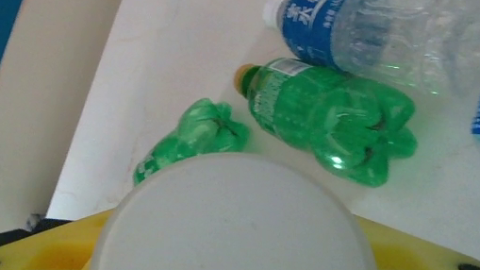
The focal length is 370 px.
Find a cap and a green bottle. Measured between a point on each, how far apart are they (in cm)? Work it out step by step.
Cap: pixel (230, 242), depth: about 6.3 cm
Green bottle: pixel (328, 112), depth: about 21.2 cm
Difference in the image plane: about 6.1 cm
Depth difference = 21.2 - 6.3 = 14.9 cm
Distance = sqrt(difference in the image plane^2 + depth difference^2) = sqrt(6.1^2 + 14.9^2) = 16.1 cm
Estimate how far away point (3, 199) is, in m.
0.622
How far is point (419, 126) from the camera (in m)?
0.237
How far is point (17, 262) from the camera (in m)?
0.064
